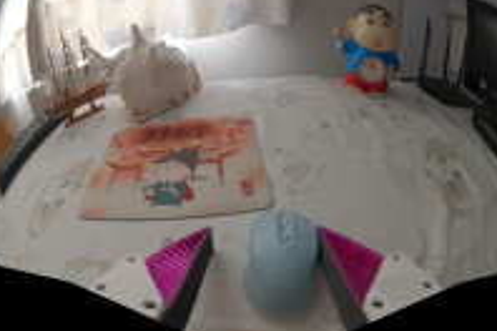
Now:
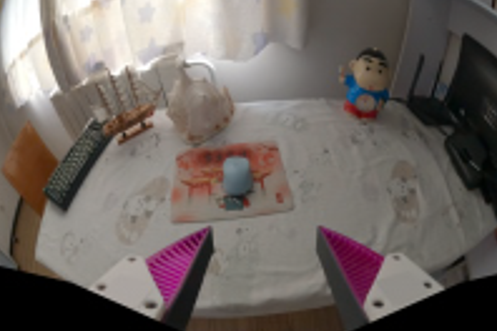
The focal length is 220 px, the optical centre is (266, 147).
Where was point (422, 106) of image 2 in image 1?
[437, 87]
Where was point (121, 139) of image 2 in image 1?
[68, 122]
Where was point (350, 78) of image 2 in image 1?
[349, 44]
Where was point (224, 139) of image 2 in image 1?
[179, 114]
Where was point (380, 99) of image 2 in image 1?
[390, 63]
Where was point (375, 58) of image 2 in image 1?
[377, 11]
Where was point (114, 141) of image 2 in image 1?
[61, 125]
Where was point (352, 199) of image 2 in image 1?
[378, 187]
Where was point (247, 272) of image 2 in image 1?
hidden
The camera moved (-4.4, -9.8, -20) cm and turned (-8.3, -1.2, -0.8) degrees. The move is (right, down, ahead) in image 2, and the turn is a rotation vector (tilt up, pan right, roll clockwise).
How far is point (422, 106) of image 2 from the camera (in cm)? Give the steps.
Match in image 1: (437, 87)
Lens distortion: too large to triangulate
Estimated depth ~ 65.6 cm
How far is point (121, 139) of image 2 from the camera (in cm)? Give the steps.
Match in image 1: (68, 122)
Lens distortion: too large to triangulate
Estimated depth ~ 56.6 cm
